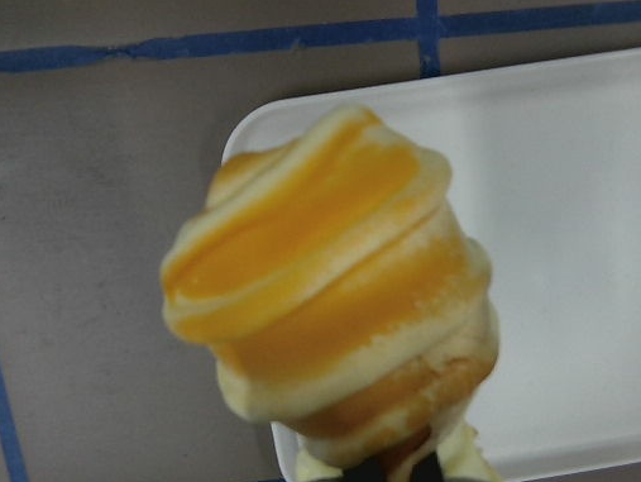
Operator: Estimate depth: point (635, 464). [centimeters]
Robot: It's 33.4 cm away.
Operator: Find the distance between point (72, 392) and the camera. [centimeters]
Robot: Point (72, 392) sits about 31.7 cm away.
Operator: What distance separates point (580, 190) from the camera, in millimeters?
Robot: That's 293 mm.
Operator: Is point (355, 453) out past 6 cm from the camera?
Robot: yes
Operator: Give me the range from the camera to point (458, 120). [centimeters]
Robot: The depth is 28.3 cm.
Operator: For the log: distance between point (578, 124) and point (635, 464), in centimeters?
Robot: 20.2 cm or so.
